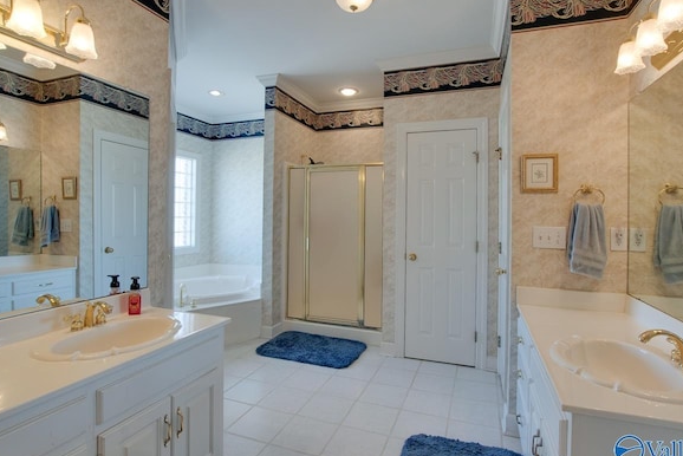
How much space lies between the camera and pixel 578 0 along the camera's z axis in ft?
5.97

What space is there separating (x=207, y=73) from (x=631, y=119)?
343 centimetres

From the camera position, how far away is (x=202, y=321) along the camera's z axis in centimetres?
158

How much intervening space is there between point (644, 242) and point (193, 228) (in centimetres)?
466

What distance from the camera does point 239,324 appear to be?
3.45 meters

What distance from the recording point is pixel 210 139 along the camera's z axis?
15.9ft

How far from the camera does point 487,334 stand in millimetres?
2819

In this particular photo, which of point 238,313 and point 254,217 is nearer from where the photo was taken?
point 238,313

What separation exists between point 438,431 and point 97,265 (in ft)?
6.85

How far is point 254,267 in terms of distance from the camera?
4.63 metres

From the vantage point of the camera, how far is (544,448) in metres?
1.15

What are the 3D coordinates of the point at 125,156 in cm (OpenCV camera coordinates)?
(-113, -38, 180)

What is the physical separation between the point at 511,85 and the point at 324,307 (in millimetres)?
2643

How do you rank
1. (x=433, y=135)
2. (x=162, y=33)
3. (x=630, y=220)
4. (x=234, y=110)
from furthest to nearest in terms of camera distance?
(x=234, y=110) > (x=433, y=135) > (x=162, y=33) > (x=630, y=220)

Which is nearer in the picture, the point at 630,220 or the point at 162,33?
the point at 630,220

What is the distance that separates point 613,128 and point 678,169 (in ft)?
1.68

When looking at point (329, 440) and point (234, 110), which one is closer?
point (329, 440)

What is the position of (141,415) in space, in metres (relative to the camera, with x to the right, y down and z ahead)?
(-0.71, 0.67, 1.23)

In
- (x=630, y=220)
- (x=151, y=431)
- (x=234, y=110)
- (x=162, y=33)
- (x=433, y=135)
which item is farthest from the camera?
(x=234, y=110)

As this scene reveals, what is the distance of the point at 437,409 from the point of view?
7.45 feet

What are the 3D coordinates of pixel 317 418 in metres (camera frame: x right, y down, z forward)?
(-0.15, 1.22, 2.18)

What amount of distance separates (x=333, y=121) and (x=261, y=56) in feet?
4.43

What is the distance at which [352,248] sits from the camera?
3493 millimetres
